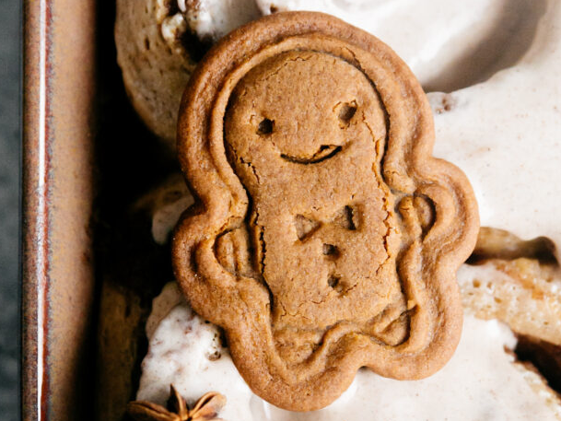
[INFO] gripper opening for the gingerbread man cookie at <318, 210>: 6.2 centimeters
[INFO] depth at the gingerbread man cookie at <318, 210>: 22.4 centimeters
